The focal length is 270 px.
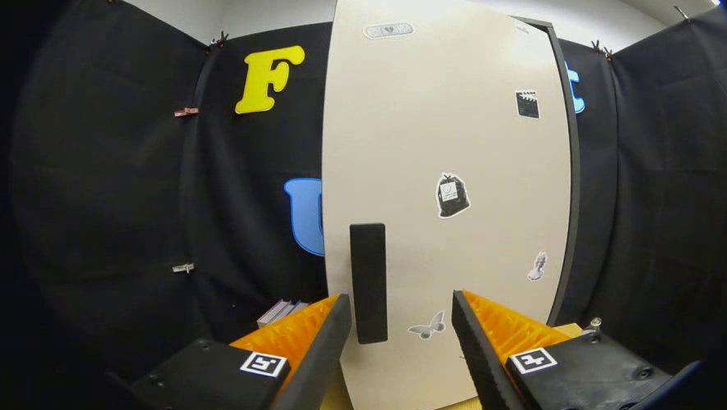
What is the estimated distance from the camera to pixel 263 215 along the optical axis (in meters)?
0.842

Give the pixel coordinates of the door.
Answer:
(443, 204)

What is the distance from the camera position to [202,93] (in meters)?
0.816

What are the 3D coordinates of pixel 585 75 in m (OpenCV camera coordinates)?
(0.924, -0.617, 0.706)

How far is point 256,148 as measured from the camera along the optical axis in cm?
82.8

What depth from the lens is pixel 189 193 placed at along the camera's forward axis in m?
0.824

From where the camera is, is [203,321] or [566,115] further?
[203,321]

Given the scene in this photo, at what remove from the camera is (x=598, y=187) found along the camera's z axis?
2.534ft

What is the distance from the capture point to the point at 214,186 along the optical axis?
2.747 feet

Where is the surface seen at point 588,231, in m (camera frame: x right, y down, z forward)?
(0.897, 0.153, 0.805)

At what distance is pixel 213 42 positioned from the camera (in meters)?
0.817

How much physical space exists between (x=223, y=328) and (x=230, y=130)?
85.0cm

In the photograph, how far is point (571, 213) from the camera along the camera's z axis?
303 mm

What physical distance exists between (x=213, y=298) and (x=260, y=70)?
0.969 meters

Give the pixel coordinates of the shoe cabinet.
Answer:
(565, 147)

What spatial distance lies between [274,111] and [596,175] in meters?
1.252

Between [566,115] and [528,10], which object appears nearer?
[566,115]

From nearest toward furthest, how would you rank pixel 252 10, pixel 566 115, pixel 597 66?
pixel 566 115, pixel 597 66, pixel 252 10

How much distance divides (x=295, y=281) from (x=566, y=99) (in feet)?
2.957
